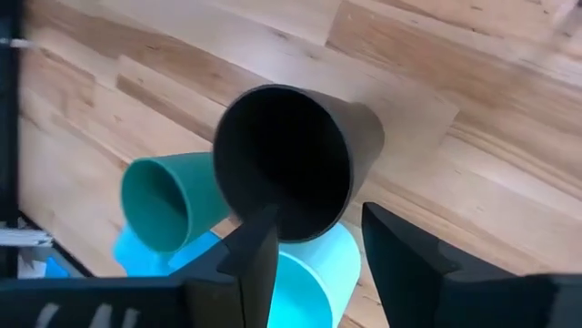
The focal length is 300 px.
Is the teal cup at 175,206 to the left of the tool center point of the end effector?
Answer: Yes
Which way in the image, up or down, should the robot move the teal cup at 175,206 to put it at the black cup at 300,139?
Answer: up
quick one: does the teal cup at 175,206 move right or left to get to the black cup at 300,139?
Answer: right
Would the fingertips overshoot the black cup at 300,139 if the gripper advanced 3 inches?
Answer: No
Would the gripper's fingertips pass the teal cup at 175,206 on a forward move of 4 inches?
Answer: No
